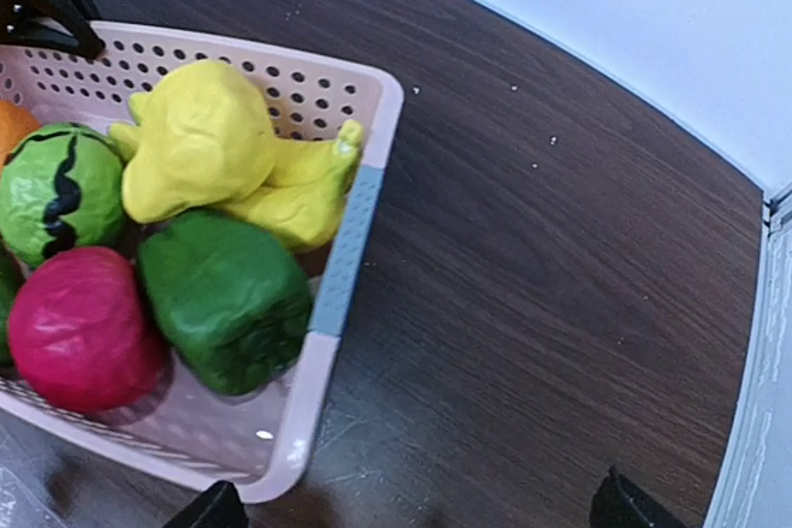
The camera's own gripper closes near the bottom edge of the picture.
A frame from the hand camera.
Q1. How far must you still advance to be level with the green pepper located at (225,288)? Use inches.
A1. 4.0 inches.

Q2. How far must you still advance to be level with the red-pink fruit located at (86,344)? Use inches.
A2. 2.7 inches.

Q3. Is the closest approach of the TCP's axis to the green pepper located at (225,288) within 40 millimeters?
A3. No.

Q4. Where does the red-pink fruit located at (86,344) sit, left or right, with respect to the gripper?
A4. Left.

